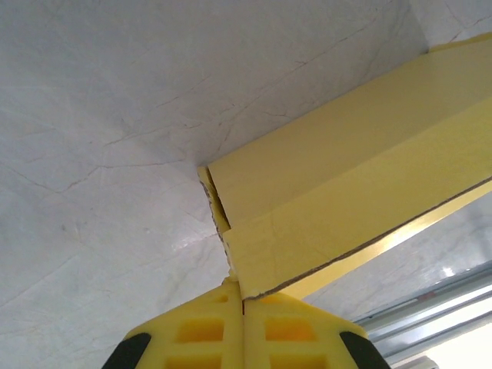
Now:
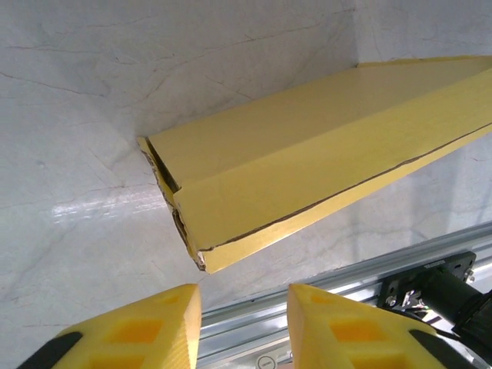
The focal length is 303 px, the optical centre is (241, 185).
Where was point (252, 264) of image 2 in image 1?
[360, 282]
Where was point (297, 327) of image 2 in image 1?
on the gripper
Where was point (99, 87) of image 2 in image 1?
[177, 154]
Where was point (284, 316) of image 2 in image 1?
[411, 331]
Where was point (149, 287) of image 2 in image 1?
hidden
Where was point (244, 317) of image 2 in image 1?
hidden
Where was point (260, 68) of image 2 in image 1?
[321, 87]
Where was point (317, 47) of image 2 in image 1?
[378, 44]
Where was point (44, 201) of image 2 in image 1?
[156, 260]
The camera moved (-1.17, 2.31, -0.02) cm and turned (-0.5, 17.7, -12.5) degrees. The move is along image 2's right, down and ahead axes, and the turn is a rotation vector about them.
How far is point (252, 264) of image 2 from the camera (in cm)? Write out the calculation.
Same point in image 1: (360, 282)
Lens distortion: small
With the camera's turn undone = (360, 282) rotated by (0.5, -17.7, 12.5) degrees = (240, 286)
Shift in y = 286 - 264 = 22 px
Pixels from centre = 286 - 185 = 101 px
Depth = (focal length · move down - pixels from centre · move ahead) / shift = (303 · 2.31 - 101 · (-0.02)) / 22 = (699.93 - (-2.02)) / 22 = 701.95 / 22 = 31.9 cm
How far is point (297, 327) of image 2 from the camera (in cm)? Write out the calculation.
Same point in image 1: it moves with the camera, so can't triangulate
Estimated depth ≈ 7.8 cm
